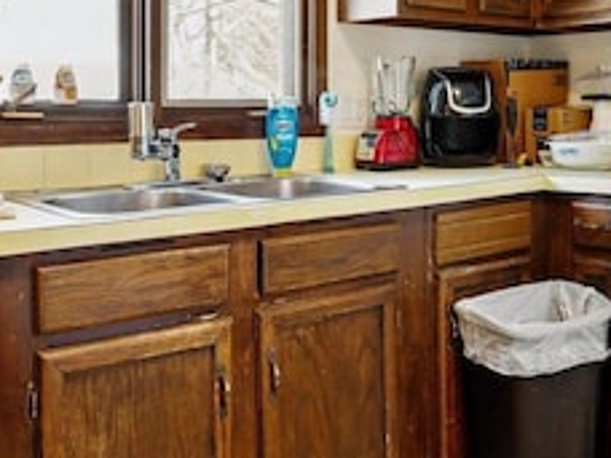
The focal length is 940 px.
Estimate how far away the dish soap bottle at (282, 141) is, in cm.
265.6
